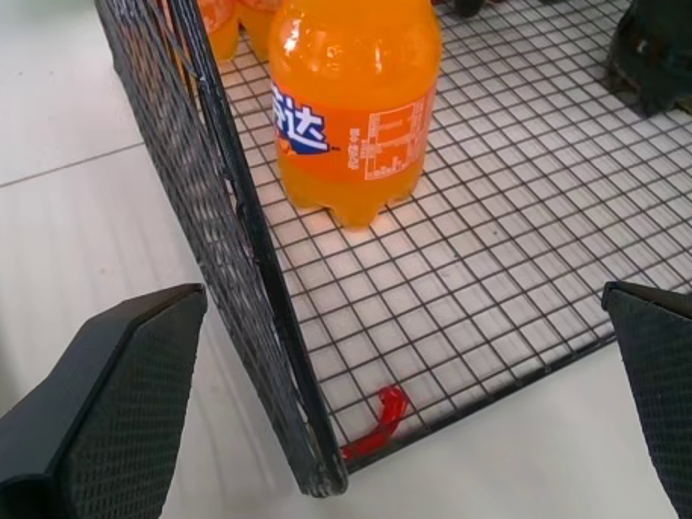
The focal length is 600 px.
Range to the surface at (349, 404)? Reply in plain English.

Approximately 20.7 centimetres.

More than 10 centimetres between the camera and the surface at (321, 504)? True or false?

True

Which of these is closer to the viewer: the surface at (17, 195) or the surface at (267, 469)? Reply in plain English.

The nearer one is the surface at (267, 469).

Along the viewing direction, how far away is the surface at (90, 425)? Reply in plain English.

It's about 6.5 centimetres away.

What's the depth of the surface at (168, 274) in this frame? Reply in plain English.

23.7 centimetres, roughly.

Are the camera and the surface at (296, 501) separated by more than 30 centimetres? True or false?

False

